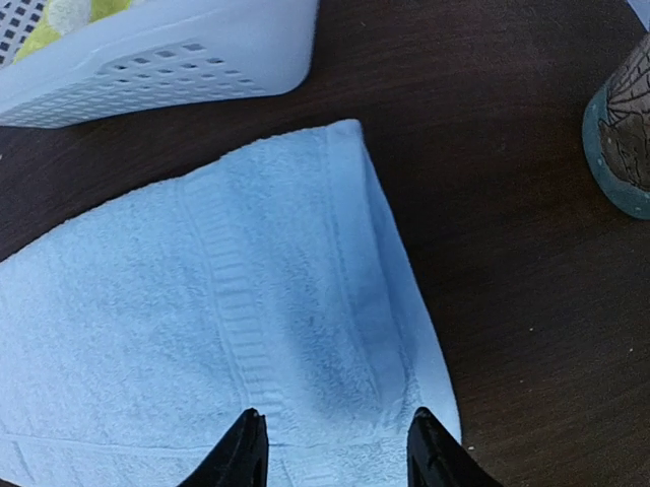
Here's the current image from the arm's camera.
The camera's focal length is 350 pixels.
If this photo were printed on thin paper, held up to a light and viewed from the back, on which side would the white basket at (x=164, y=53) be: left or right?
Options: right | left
right
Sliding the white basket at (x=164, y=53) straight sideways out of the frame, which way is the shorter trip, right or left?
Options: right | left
left
